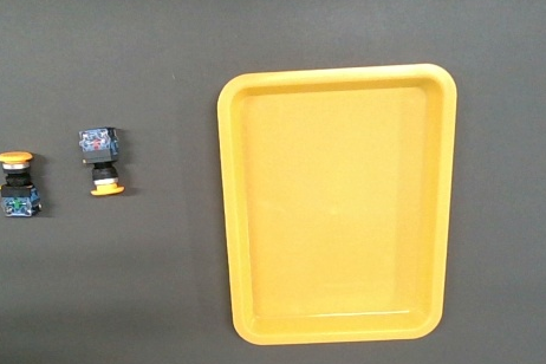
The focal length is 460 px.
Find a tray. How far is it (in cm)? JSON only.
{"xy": [333, 202], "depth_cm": 56.5}
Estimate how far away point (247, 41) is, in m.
0.518
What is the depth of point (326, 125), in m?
0.539
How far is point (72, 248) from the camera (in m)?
0.596
